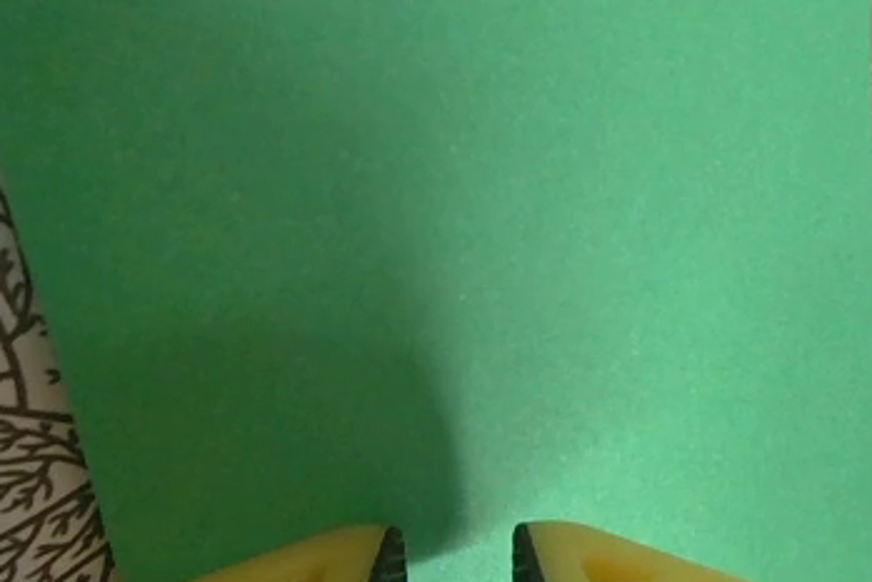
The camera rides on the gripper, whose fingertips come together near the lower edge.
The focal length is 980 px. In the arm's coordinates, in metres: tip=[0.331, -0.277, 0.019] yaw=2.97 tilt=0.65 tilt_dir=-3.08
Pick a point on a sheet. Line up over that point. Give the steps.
Sheet: at (431, 106)
Where the gripper would land: (439, 547)
Gap right in the picture ≈ 0.000 m
Gap up in the picture ≈ 0.044 m
Picture right, in the arm's axes = (cos(yaw), sin(yaw)) = (cos(2.97), sin(2.97)) = (-0.985, 0.171)
Picture up, in the arm's axes = (-sin(yaw), cos(yaw)) = (-0.171, -0.985)
Move = gap right × picture right + gap up × picture up = 0.000 × (-0.985, 0.171) + 0.044 × (-0.171, -0.985) = (-0.008, -0.043) m
New position = tip + move = (0.331, -0.277) + (-0.008, -0.043) = (0.323, -0.320) m
Distance to move = √((-0.008)² + (-0.043)²) = 0.044 m
Lined up before the move (within 0.02 m)? 0.044 ≥ 0.02, so no
